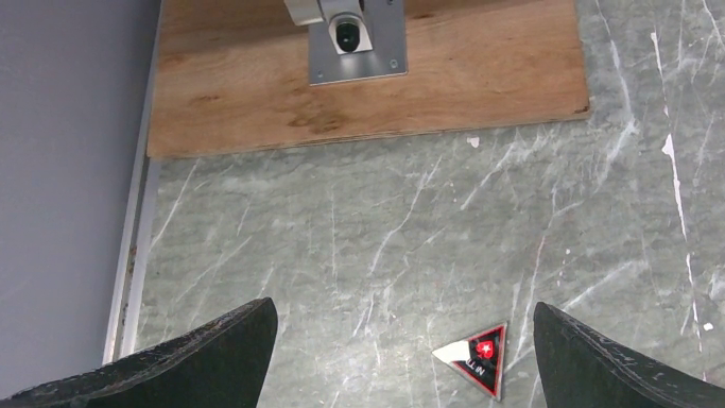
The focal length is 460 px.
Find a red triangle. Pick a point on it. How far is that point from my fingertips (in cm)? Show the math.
Where the fingertips would meet: at (402, 311), depth ≈ 14.9 cm
Red triangle: at (478, 359), depth ≈ 38.5 cm
Forward = object depth − fingertip depth = 38.5 − 14.9 = 23.6 cm
Right of the fingertips ≈ 5.4 cm
Down from the fingertips ≈ 6.8 cm
Straight-line distance = √(forward² + right² + down²) = √(23.6² + 5.4² + 6.8²) = 25.1 cm
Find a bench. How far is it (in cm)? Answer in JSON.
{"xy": [715, 213], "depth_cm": 39.8}
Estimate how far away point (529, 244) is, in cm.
40.9
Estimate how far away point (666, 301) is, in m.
0.385
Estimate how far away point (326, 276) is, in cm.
42.4
